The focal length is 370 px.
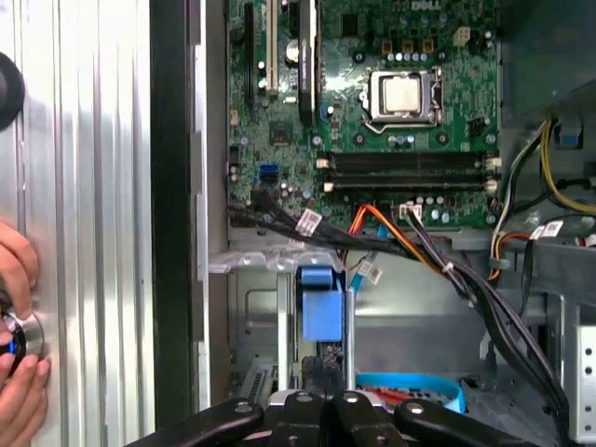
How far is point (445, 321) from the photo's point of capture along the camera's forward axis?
353 millimetres

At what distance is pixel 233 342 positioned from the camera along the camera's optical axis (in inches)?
13.89

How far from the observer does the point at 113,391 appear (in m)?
0.366

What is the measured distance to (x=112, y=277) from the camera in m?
0.364

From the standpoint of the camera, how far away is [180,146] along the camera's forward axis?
0.182 meters

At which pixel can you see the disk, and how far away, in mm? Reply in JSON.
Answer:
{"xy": [318, 312], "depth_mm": 199}

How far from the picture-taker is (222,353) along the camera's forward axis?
0.314 meters

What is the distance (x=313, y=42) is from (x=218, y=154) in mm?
116

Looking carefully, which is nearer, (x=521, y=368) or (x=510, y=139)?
(x=521, y=368)

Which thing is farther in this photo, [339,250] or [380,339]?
[380,339]

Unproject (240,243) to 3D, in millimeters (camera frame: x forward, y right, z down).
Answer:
(349, -54, 15)

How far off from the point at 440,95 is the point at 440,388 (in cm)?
24.8

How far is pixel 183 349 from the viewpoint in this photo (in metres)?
0.184

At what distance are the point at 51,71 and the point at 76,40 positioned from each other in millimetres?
39

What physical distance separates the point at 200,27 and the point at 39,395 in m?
0.371

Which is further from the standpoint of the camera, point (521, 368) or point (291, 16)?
point (291, 16)

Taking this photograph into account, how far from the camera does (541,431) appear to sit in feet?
0.883

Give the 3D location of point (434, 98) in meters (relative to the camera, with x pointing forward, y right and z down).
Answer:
(0.332, 0.123, -0.117)
